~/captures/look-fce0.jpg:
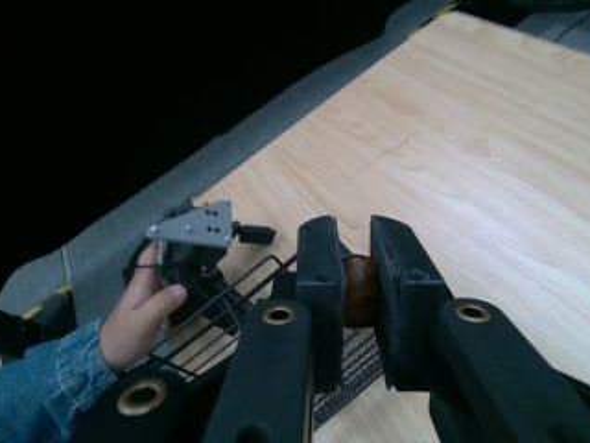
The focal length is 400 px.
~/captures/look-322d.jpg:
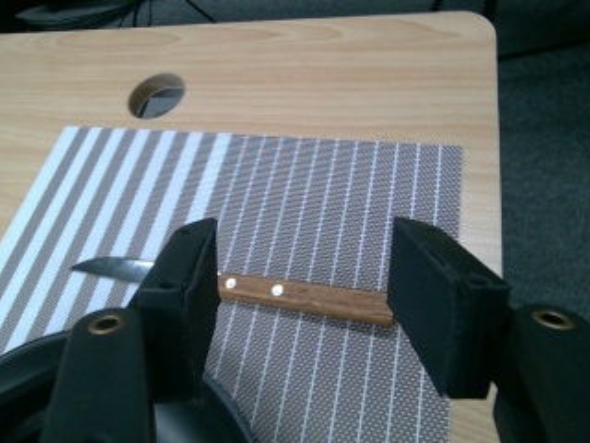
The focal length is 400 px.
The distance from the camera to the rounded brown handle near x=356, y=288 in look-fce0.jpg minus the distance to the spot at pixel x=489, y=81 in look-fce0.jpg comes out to -39.7 cm.
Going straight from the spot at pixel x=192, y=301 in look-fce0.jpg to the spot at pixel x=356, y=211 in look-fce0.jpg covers 20.3 cm.
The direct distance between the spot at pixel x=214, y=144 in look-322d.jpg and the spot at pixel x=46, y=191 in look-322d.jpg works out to 13.3 cm.
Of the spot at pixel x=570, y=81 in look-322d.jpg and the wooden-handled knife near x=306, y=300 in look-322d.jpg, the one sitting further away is the spot at pixel x=570, y=81 in look-322d.jpg.
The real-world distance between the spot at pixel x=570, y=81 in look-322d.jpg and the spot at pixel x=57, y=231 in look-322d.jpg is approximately 120.6 cm.
